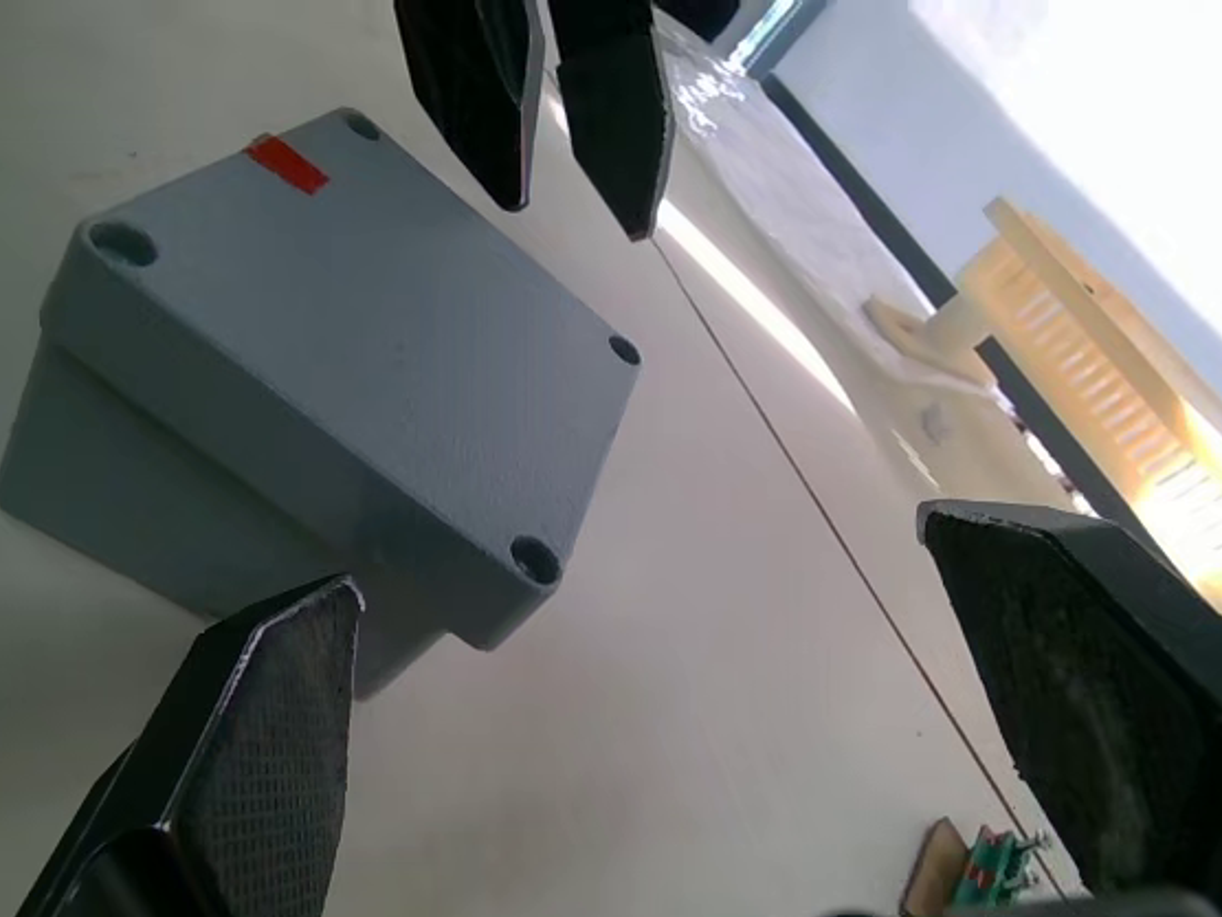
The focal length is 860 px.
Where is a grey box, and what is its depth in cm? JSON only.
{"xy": [289, 385], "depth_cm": 9.7}
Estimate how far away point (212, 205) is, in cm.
10.7
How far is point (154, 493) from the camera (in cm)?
11.3
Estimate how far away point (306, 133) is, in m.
0.14
